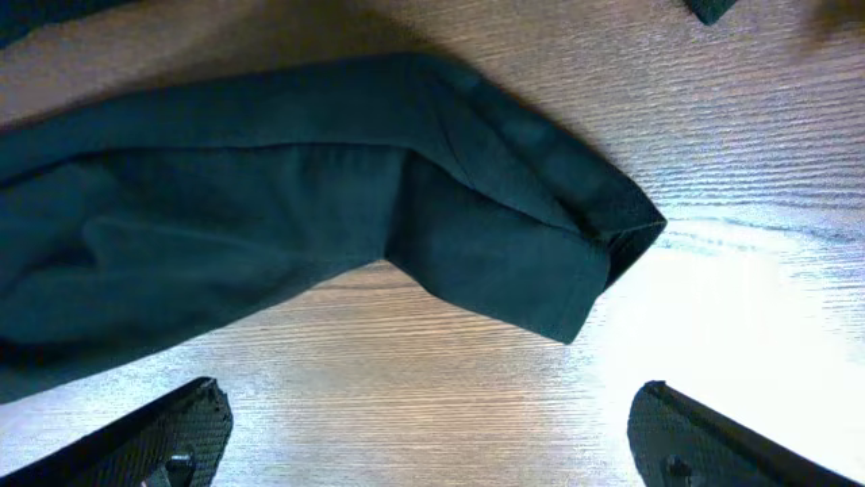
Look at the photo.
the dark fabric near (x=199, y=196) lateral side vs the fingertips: Left
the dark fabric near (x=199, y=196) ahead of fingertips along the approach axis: 12 centimeters
